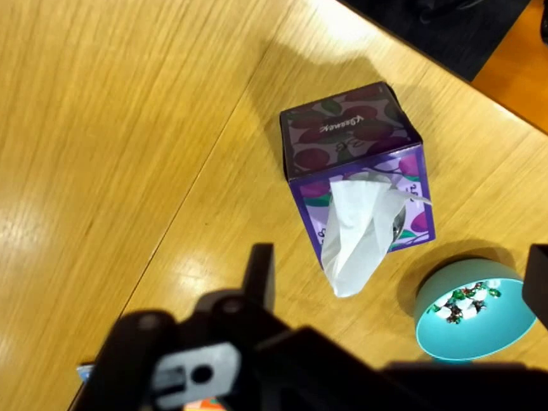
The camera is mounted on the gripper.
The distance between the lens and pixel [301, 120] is 456 millimetres.
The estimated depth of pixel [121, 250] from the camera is 585 millimetres.
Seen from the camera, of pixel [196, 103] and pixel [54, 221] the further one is pixel [54, 221].
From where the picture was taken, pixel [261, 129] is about 495 millimetres away.
